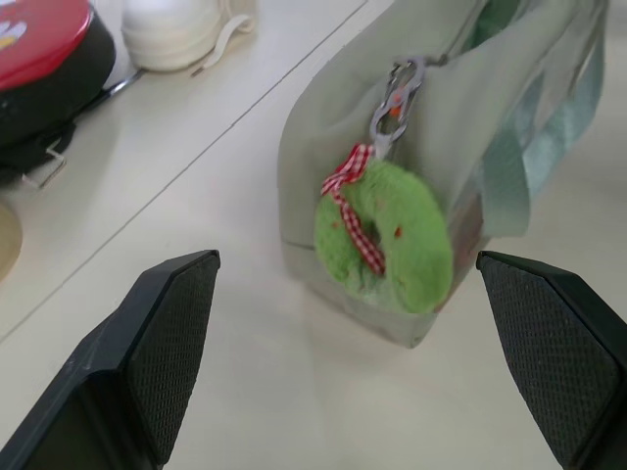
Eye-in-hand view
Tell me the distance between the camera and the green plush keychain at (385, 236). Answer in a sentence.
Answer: The distance between the lens and the green plush keychain at (385, 236) is 0.128 m.
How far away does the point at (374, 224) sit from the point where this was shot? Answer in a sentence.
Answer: The point at (374, 224) sits 0.134 m from the camera.
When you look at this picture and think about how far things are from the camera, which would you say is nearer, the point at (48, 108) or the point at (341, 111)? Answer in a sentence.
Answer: From the camera's viewpoint, the closer of the point at (48, 108) and the point at (341, 111) is the point at (341, 111).
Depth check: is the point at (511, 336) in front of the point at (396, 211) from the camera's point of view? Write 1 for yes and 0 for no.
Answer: 1
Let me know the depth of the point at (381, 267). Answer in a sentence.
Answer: The camera depth at the point at (381, 267) is 0.138 m.
